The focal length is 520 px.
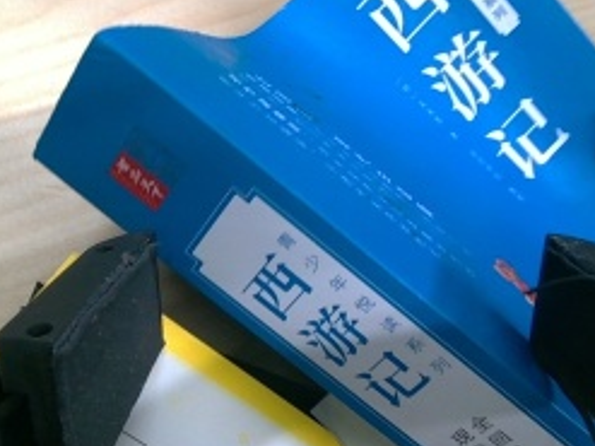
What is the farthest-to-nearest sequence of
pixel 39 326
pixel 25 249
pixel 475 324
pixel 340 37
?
pixel 340 37, pixel 25 249, pixel 475 324, pixel 39 326

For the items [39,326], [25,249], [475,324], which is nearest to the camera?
[39,326]

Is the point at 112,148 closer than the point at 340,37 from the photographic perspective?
Yes

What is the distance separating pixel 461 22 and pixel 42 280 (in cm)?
15.6

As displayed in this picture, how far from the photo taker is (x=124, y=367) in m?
0.08

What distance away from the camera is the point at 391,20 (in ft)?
0.58

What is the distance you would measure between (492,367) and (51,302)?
0.229 feet

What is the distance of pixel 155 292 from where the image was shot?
8.6 cm

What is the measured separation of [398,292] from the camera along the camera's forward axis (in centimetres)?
9.9

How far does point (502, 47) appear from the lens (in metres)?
0.18

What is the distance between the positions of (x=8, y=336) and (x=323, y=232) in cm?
5.5

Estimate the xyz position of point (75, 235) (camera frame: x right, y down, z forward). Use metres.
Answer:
(-0.065, 0.004, 0.153)

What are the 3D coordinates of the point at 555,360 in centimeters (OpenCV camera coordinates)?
(4.5, 2.4, 8.9)

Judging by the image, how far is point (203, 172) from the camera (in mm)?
101

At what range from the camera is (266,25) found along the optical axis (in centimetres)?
16.7

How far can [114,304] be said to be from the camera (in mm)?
72

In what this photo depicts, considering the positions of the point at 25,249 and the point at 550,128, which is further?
the point at 550,128

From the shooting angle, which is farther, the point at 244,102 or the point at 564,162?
the point at 564,162

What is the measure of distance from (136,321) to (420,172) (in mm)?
108

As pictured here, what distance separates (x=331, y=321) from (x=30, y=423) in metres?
0.06

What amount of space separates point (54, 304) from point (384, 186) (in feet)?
0.28

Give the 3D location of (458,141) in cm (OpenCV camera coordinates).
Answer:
(5.7, -2.9, 18.5)

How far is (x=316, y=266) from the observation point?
10.1 cm
